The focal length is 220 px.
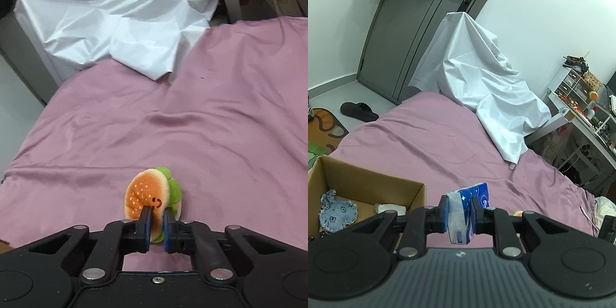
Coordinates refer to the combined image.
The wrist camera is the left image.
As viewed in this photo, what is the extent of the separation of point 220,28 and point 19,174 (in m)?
0.494

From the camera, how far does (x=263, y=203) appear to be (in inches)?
6.20

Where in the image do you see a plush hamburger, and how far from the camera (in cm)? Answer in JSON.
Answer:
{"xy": [149, 194], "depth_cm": 14.6}

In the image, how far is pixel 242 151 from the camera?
199 millimetres

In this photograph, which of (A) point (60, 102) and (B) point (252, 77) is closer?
(B) point (252, 77)

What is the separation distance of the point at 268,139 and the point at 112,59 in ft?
1.405

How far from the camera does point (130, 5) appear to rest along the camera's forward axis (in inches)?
21.87

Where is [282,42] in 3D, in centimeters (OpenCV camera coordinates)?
(20.4, -18.1, 27.1)

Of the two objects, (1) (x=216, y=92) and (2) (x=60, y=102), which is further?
(2) (x=60, y=102)

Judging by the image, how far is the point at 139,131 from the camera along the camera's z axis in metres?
0.287

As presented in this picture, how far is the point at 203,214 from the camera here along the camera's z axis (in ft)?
0.585

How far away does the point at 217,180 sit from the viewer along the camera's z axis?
19.3 cm

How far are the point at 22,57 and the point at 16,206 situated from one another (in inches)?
51.84

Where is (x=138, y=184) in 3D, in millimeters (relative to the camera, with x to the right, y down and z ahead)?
(-11, 22, 156)

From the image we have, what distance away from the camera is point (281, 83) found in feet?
0.734

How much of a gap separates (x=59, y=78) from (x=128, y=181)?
0.708m

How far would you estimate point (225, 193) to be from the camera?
0.593 ft

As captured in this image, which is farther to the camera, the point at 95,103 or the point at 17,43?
the point at 17,43
